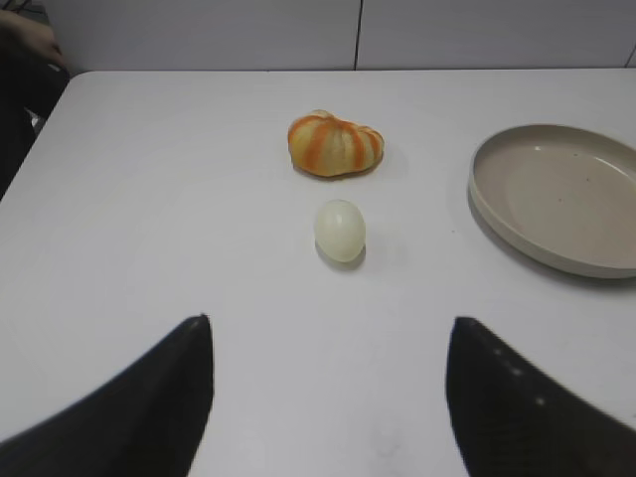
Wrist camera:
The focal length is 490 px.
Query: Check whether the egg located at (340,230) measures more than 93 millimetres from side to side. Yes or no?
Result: No.
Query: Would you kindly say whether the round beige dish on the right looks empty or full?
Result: It looks empty.
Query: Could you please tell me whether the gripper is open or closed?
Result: It is open.
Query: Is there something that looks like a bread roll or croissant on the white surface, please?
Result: Yes, there is an item that looks like a bread roll or croissant on the white surface.
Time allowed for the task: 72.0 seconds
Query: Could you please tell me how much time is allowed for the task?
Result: The time allowed for the task is 72.0 seconds.
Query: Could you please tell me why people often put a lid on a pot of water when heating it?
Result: A lid keeps the heat in, so the water boils sooner.
